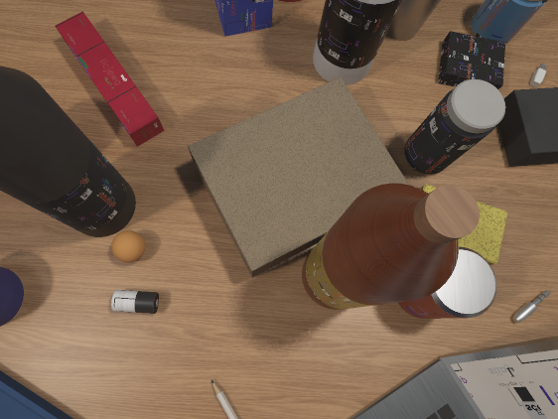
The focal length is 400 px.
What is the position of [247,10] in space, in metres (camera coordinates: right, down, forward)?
(-0.044, -0.280, 0.566)

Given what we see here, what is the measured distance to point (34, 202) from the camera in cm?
35.8

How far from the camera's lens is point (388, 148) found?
22.48 inches

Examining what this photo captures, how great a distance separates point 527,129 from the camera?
53.9cm

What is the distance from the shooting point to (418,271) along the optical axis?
10.05 inches

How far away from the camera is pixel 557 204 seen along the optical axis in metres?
0.56

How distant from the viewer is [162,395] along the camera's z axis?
463 mm

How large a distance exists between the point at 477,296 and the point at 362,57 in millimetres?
329

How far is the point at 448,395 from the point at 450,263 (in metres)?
0.29

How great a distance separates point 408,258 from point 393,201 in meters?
0.04

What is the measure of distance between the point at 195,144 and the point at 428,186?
0.30 meters

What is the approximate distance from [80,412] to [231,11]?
0.55m

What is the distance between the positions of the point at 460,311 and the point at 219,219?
303mm

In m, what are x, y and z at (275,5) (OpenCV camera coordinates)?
(-0.006, -0.316, 0.625)

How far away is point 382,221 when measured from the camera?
0.846ft

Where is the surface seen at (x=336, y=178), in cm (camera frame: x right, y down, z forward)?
(6.9, -3.8, 48.1)

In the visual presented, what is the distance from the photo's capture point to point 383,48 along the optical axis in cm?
61.6

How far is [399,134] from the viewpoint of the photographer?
57.8 centimetres
